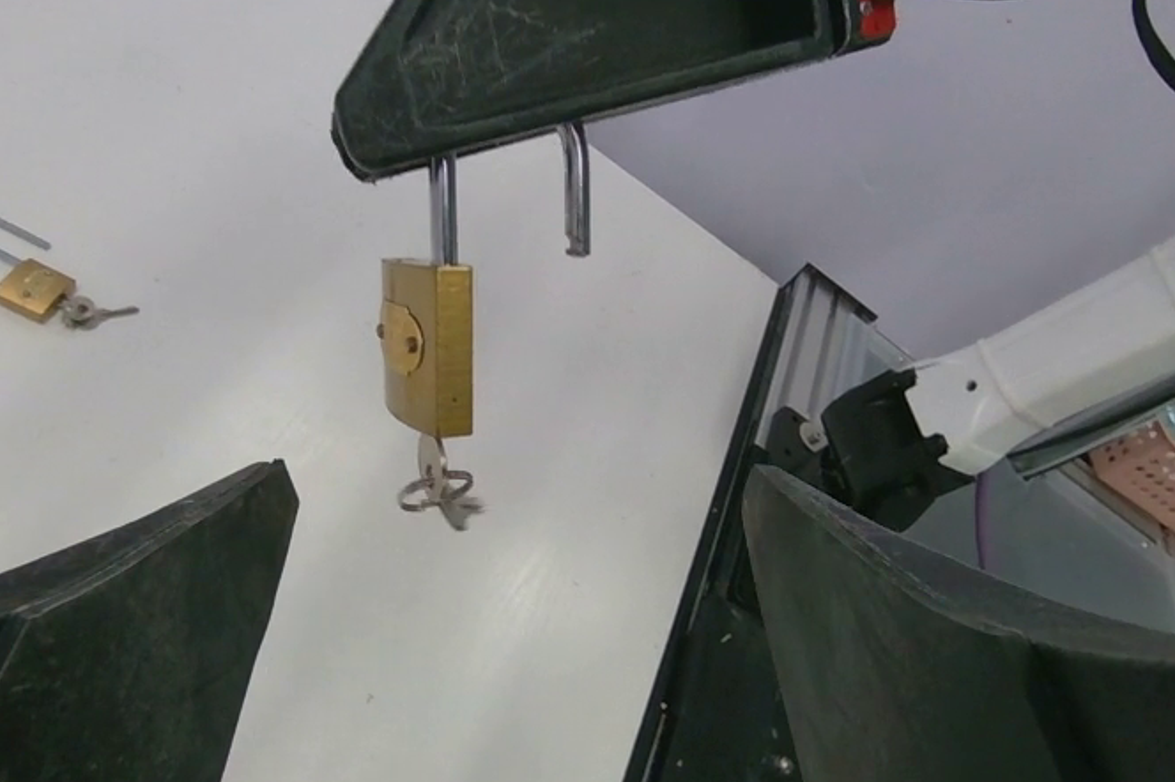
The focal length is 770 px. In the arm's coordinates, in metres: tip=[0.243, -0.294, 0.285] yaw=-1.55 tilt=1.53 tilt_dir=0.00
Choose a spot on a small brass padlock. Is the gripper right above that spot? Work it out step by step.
Small brass padlock: pixel (430, 347)
Spot straight below the gripper: (276, 749)
Gap right in the picture ≈ -0.024 m, ignoring height (the point only appears right of the landing spot because of the viewpoint)
Gap up in the picture ≈ 0.012 m
Picture right, in the arm's axes = (cos(yaw), sin(yaw)) = (cos(-1.55), sin(-1.55)) = (0.021, -1.000)
Picture up, in the arm's axes = (-sin(yaw), cos(yaw)) = (1.000, 0.021)
Move = gap right × picture right + gap up × picture up = -0.024 × (0.021, -1.000) + 0.012 × (1.000, 0.021) = (0.011, 0.024) m
Target = tip + move = (0.243, -0.294) + (0.011, 0.024) = (0.254, -0.270) m
Distance to move = √(0.011² + 0.024²) = 0.026 m
Lined up (within 0.02 m)? 0.026 ≥ 0.02, so no
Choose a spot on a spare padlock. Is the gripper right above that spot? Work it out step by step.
Spare padlock: pixel (30, 285)
Spot straight below the gripper: (276, 749)
Gap right in the picture ≈ -0.174 m
Gap up in the picture ≈ 0.205 m
Picture right, in the arm's axes = (cos(yaw), sin(yaw)) = (cos(-1.55), sin(-1.55)) = (0.021, -1.000)
Picture up, in the arm's axes = (-sin(yaw), cos(yaw)) = (1.000, 0.021)
Move = gap right × picture right + gap up × picture up = -0.174 × (0.021, -1.000) + 0.205 × (1.000, 0.021) = (0.201, 0.178) m
Target = tip + move = (0.243, -0.294) + (0.201, 0.178) = (0.444, -0.116) m
Distance to move = √(0.201² + 0.178²) = 0.268 m
Lined up (within 0.02 m)? 0.268 ≥ 0.02, so no
